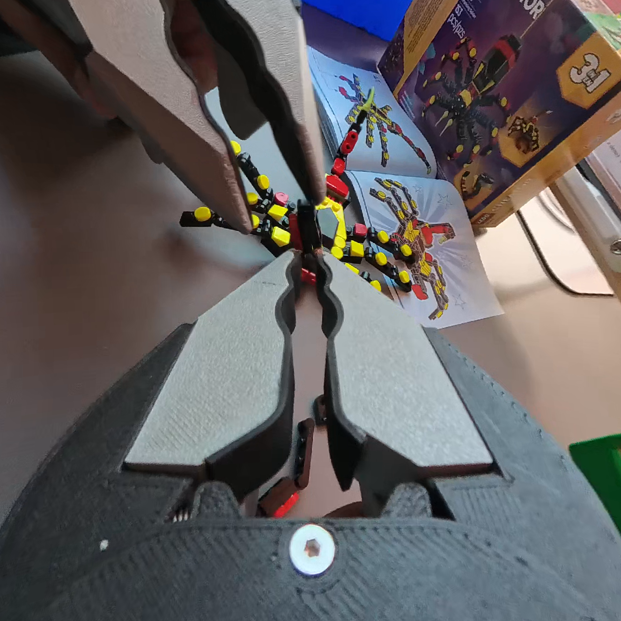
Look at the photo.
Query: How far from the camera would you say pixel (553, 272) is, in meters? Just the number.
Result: 0.338
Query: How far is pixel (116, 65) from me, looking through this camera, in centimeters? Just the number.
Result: 9.9
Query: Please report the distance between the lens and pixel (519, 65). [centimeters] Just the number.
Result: 24.3
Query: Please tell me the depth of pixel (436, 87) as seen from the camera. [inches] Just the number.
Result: 12.1
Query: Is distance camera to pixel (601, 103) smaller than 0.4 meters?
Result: yes
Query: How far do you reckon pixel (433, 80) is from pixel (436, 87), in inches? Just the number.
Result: 0.3
